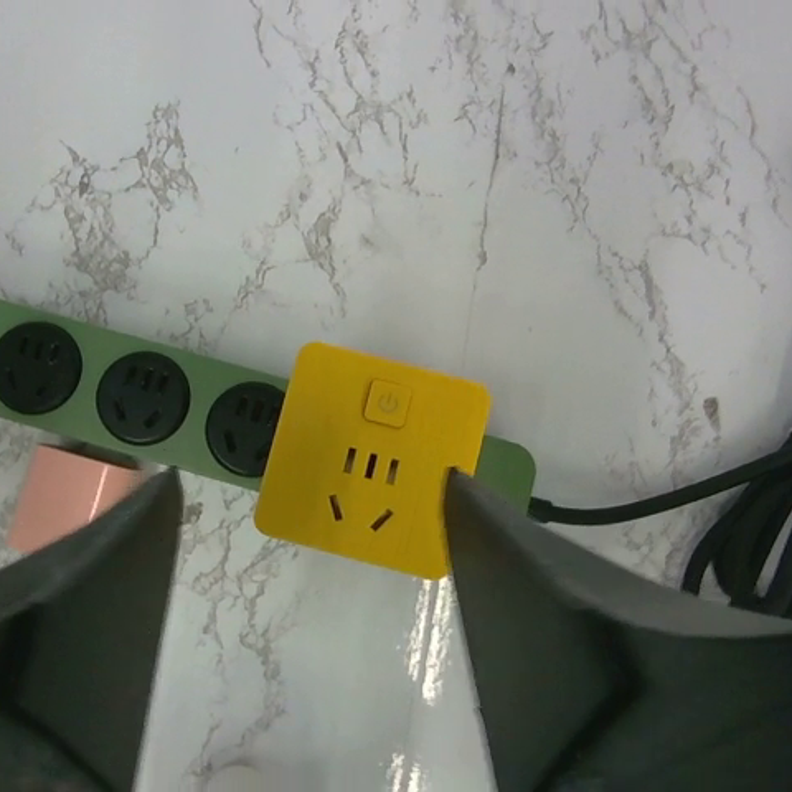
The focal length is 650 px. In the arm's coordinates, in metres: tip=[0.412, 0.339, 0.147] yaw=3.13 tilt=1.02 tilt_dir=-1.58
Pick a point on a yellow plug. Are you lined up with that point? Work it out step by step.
Yellow plug: pixel (372, 433)
Spot straight below the gripper: (312, 489)
Gap right in the image ≈ 0.017 m
Gap up in the image ≈ 0.016 m
Image right, in the arm's axes = (cos(yaw), sin(yaw)) = (cos(3.13), sin(3.13)) = (-1.000, 0.012)
Image up, in the arm's axes = (-sin(yaw), cos(yaw)) = (-0.012, -1.000)
Move = gap right * image right + gap up * image up = 0.017 * (-1.000, 0.012) + 0.016 * (-0.012, -1.000) = (-0.017, -0.016) m
Target = tip + move = (0.412, 0.339) + (-0.017, -0.016) = (0.395, 0.323) m
Distance to move = sqrt((-0.017)^2 + (-0.016)^2) = 0.023 m
Lined up (within 0.02 m)? 0.023 >= 0.02, so no
